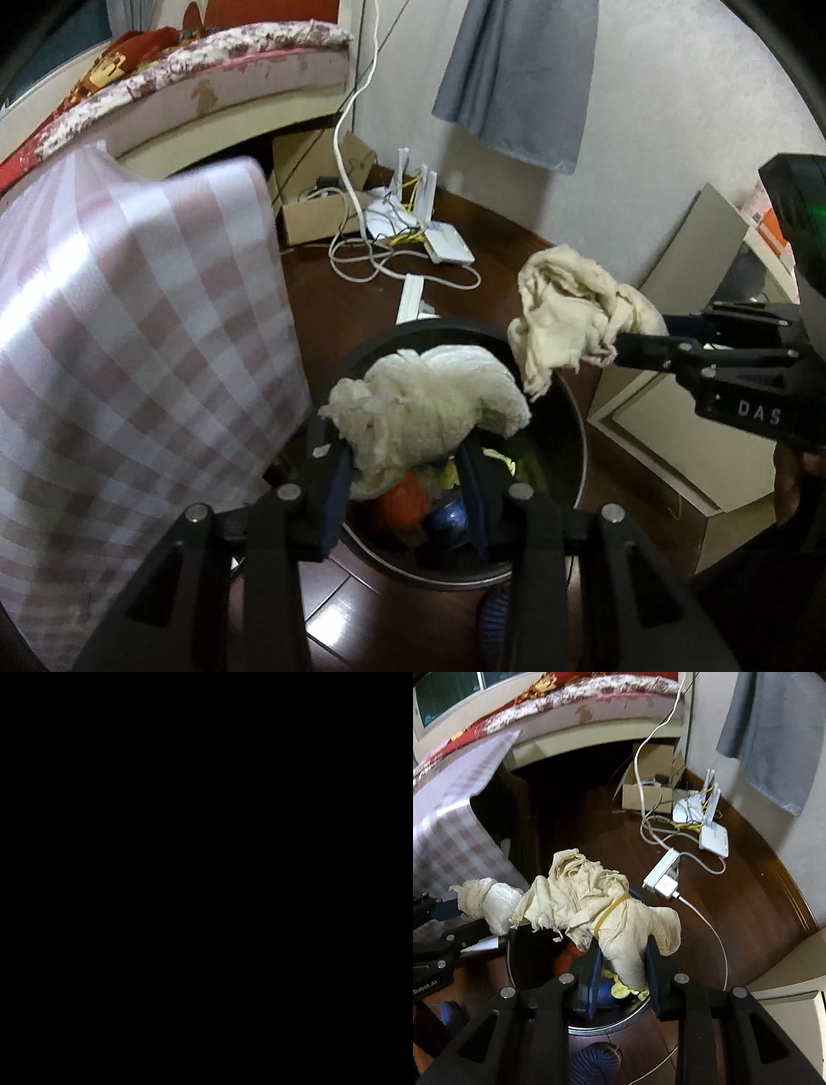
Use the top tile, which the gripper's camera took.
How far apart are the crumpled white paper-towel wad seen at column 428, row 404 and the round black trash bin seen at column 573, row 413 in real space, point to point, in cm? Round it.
22 centimetres

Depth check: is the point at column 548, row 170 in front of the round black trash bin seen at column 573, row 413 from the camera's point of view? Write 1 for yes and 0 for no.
0

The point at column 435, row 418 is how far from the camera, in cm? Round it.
10 centimetres

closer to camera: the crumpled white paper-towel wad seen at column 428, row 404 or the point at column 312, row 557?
the point at column 312, row 557

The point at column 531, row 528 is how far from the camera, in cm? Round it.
6 centimetres

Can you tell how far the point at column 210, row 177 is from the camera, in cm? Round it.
8 centimetres

